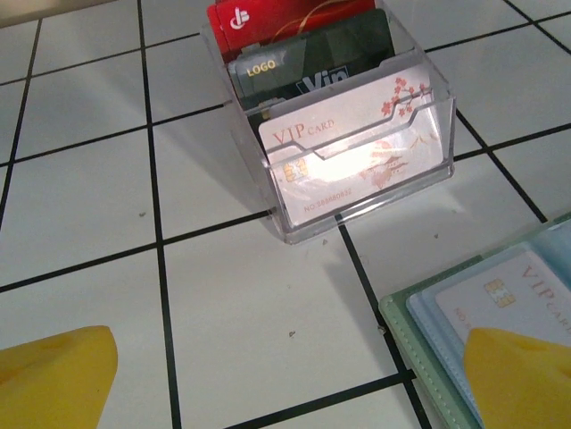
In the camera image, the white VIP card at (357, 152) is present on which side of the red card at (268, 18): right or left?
Right.
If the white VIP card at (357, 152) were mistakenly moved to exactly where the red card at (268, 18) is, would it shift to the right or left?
Left.
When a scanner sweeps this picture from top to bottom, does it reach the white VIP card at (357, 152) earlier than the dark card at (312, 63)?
No.
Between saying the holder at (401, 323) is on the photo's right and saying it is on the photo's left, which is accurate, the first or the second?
The first.
